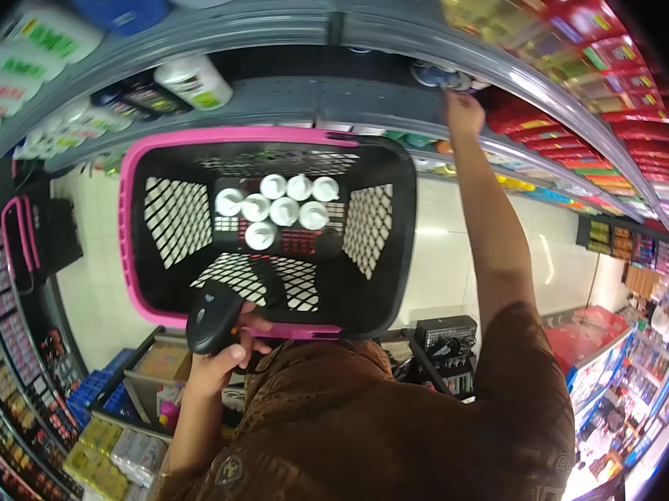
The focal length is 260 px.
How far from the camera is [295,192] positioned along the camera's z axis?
0.638 metres

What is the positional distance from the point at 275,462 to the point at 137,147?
54.5cm

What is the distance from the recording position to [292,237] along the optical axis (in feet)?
2.853

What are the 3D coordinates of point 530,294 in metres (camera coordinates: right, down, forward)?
(0.275, 0.056, 0.276)

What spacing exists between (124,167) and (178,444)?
19.69 inches

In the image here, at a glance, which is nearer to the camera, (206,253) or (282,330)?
(282,330)

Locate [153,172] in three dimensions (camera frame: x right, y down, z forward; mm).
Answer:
(-436, -201, 493)

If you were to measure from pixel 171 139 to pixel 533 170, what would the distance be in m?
1.195

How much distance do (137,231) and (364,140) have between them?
471 mm

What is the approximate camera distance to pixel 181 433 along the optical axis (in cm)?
26.0

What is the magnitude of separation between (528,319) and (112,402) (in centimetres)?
157.8

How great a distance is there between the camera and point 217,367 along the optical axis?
0.849 ft

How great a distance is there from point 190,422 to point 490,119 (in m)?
0.890

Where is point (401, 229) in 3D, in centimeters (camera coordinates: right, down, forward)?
(12.5, -3.9, 46.4)

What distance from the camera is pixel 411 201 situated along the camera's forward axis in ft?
1.441

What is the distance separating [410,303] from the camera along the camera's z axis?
5.394 ft

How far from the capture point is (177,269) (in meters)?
0.582

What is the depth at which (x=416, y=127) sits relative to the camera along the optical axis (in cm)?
55.3

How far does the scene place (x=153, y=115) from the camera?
0.401 metres
